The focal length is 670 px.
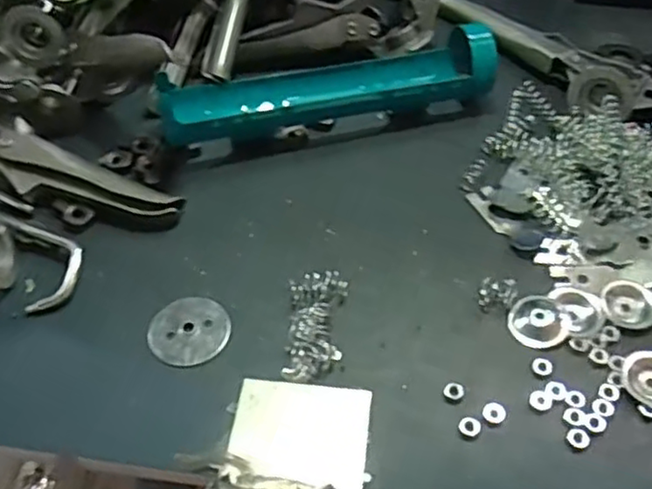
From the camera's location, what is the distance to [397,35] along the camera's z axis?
1.775 ft

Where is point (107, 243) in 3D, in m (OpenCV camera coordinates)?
(-0.142, -0.001, 0.437)

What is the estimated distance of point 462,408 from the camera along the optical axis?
36.3 cm

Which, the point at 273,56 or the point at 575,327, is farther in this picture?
the point at 273,56

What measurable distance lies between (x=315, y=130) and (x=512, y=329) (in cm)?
21.1

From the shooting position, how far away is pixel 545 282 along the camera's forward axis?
0.415m

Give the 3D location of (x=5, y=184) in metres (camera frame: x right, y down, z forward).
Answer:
(-0.221, -0.041, 0.462)

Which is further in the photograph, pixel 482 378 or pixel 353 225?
pixel 353 225

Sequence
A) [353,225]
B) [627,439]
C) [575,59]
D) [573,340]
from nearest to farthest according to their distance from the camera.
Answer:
[627,439], [573,340], [353,225], [575,59]

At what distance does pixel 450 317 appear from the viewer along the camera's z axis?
40.3 cm

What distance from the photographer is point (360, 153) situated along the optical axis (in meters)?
0.493

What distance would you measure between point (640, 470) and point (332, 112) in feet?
0.978

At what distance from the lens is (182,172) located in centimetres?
48.1

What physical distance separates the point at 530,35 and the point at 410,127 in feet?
0.445

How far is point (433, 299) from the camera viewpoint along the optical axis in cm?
41.2

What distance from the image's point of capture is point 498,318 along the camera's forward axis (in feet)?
1.313

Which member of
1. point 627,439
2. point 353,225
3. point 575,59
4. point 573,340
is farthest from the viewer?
point 575,59

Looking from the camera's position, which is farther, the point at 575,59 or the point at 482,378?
the point at 575,59

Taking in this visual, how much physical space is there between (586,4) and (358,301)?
0.394 metres

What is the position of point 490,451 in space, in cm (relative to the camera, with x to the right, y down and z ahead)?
(8.6, 10.8, 34.9)

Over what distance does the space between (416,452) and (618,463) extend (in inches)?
4.03

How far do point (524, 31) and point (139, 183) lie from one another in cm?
33.2

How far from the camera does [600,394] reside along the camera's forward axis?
366 millimetres
